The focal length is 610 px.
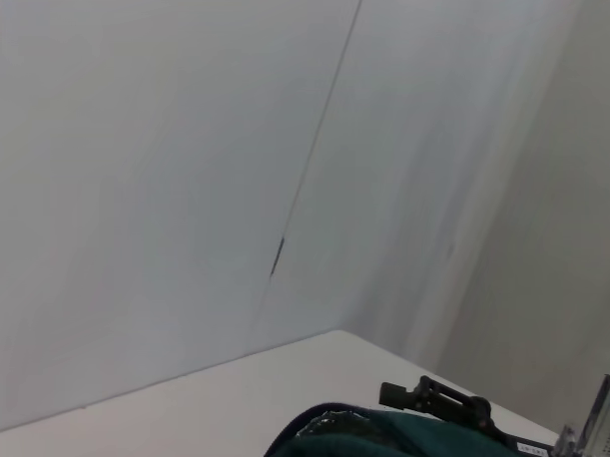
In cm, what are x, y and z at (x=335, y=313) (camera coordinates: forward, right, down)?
(89.4, 4.6, 12.6)

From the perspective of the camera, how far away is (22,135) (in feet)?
1.163

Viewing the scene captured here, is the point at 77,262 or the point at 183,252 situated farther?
the point at 183,252

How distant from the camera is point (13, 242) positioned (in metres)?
0.376

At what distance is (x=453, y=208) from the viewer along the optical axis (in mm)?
1230

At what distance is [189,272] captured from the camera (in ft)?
1.780

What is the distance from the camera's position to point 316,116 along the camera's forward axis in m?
0.632

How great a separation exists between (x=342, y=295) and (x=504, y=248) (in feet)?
2.934

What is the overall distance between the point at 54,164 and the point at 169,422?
0.852 ft

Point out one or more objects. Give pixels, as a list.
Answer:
- bag (404,446)

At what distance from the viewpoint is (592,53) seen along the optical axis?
1.557m

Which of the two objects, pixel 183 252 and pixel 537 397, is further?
pixel 537 397

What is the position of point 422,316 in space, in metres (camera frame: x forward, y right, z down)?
(1.361, 0.263, 0.198)

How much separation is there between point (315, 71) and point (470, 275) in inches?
46.65

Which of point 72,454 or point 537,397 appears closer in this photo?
point 72,454

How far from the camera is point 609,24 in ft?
5.054

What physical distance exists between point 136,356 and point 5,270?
0.174m

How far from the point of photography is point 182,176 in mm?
486
